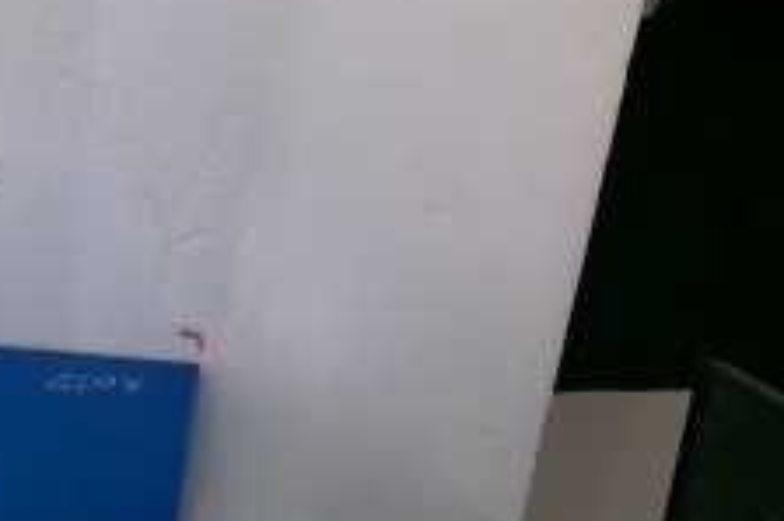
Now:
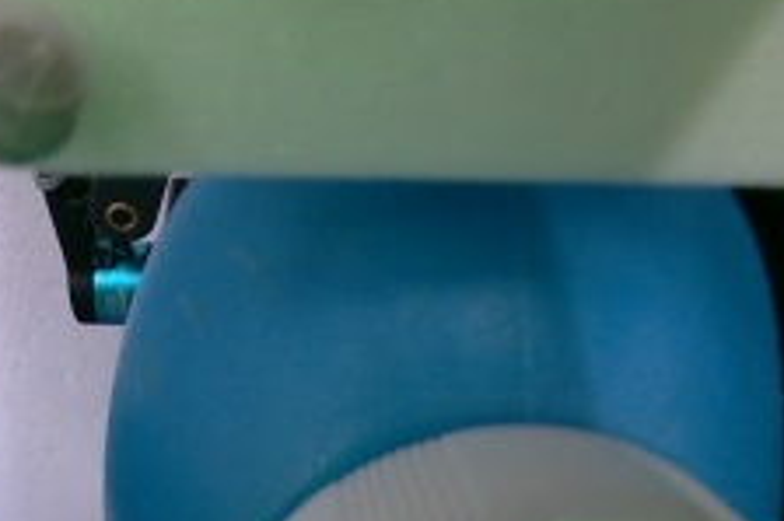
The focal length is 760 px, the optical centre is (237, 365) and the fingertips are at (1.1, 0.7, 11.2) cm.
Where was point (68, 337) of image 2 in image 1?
[120, 49]
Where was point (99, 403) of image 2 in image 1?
[144, 128]
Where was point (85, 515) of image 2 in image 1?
[120, 256]
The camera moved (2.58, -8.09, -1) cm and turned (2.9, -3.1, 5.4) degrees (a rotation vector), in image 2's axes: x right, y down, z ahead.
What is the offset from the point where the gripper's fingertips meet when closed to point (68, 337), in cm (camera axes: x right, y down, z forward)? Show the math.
In image 1: (120, 49)
Lens distortion: small
Without the rotation = (120, 49) rotated by (-2.9, 3.1, -5.4) degrees = (137, 105)
Parallax in y = 105 - 337 = -232 px
Pixels from centre = 105 - 365 = -260 px
Depth = (focal length · move down - pixels from centre · move ahead) / parallax = (760 · (-8.09) - (-260) · (-1)) / (-232) = (-6148.4 - 260) / (-232) = -6408.4 / (-232) = 27.6 cm
Right of the camera = (x - centre x) · depth / focal length = (68 - 237) · 27.6 / 760 = -6.1 cm
Down from the camera = (y - centre y) · depth / focal length = (337 - 365) · 27.6 / 760 = -1.0 cm
From the fingertips = (right, down, depth) - fingertips = (-6.1, -1.0, 27.6) - (1.1, 0.7, 11.2) = (-7.2, -1.7, 16.4) cm
Would closing now pinch that exact spot? no
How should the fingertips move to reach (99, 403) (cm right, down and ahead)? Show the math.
In image 1: (144, 128)
Lens distortion: small
Without the rotation = (144, 128) rotated by (-2.9, 3.1, -5.4) degrees = (167, 178)
Parallax in y = 178 - 403 = -225 px
Pixels from centre = 178 - 365 = -187 px
Depth = (focal length · move down - pixels from centre · move ahead) / parallax = (760 · (-8.09) - (-187) · (-1)) / (-225) = (-6148.4 - 187) / (-225) = -6335.4 / (-225) = 28.2 cm
Right of the camera = (x - centre x) · depth / focal length = (99 - 237) · 28.2 / 760 = -5.1 cm
Down from the camera = (y - centre y) · depth / focal length = (403 - 365) · 28.2 / 760 = 1.4 cm
From the fingertips = (right, down, depth) - fingertips = (-5.1, 1.4, 28.2) - (1.1, 0.7, 11.2) = (-6.2, 0.7, 17.0) cm
Would closing now pinch that exact spot? no
